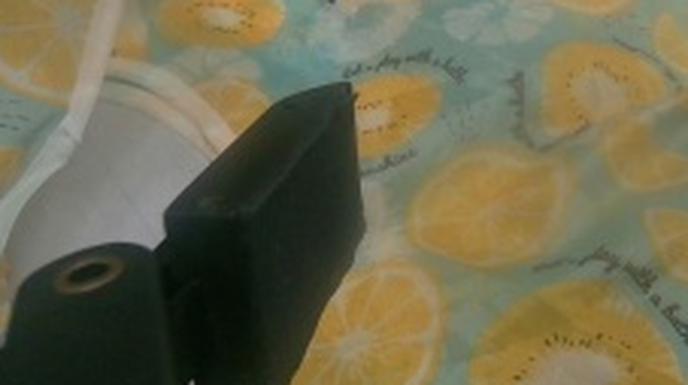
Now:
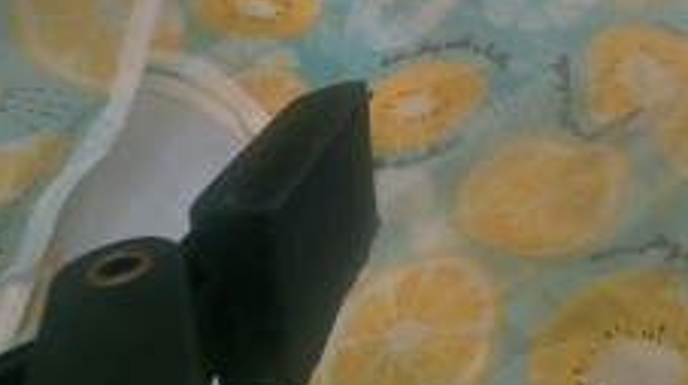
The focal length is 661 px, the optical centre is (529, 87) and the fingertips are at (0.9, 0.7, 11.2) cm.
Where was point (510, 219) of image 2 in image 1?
[460, 230]
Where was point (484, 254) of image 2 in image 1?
[433, 264]
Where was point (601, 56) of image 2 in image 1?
[556, 71]
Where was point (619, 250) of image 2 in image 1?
[561, 261]
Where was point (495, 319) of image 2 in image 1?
[440, 328]
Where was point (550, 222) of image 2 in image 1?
[497, 234]
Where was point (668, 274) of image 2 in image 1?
[606, 285]
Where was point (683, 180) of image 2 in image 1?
[626, 193]
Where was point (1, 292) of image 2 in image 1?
out of view
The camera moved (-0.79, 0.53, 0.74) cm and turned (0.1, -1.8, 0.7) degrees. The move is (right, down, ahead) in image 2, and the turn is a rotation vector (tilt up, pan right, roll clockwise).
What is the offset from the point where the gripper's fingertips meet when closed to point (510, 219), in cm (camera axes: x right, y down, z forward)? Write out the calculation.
Same point in image 1: (460, 230)
Lens distortion: small
Corrected for the turn = (460, 230) rotated by (-0.1, 1.8, -0.7) degrees = (483, 232)
Disparity in x = 483 - 510 = -27 px
Pixels from centre = 483 - 529 = -46 px
Depth = (focal length * move right - pixels from centre * move ahead) / disparity = (661 * (-0.79) - (-46) * 0.74) / (-27) = (-522.19 - (-34.04)) / (-27) = -488.15 / (-27) = 18.1 cm
Right of the camera = (x - centre x) * depth / focal length = (510 - 529) * 18.1 / 661 = -0.5 cm
Down from the camera = (y - centre y) * depth / focal length = (219 - 87) * 18.1 / 661 = 3.6 cm
From the fingertips = (right, down, depth) - fingertips = (-0.5, 3.6, 18.1) - (0.9, 0.7, 11.2) = (-1.4, 2.9, 6.9) cm
Between the fingers? no
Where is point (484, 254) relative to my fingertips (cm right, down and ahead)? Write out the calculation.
Same point in image 1: (433, 264)
Lens distortion: small
Corrected for the turn = (433, 264) rotated by (-0.1, 1.8, -0.7) degrees = (456, 266)
Disparity in x = 456 - 484 = -28 px
Pixels from centre = 456 - 529 = -73 px
Depth = (focal length * move right - pixels from centre * move ahead) / disparity = (661 * (-0.79) - (-73) * 0.74) / (-28) = (-522.19 - (-54.02)) / (-28) = -468.17 / (-28) = 16.7 cm
Right of the camera = (x - centre x) * depth / focal length = (484 - 529) * 16.7 / 661 = -1.1 cm
Down from the camera = (y - centre y) * depth / focal length = (254 - 87) * 16.7 / 661 = 4.2 cm
From the fingertips = (right, down, depth) - fingertips = (-1.1, 4.2, 16.7) - (0.9, 0.7, 11.2) = (-2.0, 3.5, 5.5) cm
Between the fingers? no
